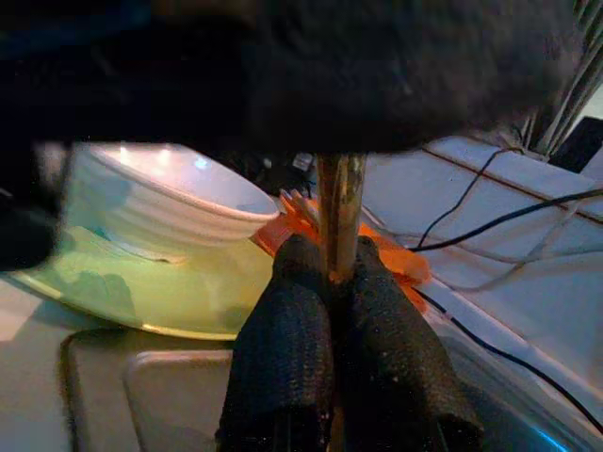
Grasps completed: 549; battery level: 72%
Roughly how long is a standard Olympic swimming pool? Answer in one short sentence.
An Olympic swimming pool is 50 metres long.
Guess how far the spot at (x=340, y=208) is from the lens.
2.7 in
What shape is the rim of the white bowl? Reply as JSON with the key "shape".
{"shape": "round"}
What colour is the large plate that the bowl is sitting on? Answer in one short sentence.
The plate is yellow-green.
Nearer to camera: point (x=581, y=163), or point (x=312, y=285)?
Point (x=312, y=285)
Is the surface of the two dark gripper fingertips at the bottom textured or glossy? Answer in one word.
Textured
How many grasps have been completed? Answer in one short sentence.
549 grasps have been completed.
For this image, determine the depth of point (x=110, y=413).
6.0 in
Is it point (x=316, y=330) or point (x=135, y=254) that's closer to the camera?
Point (x=316, y=330)
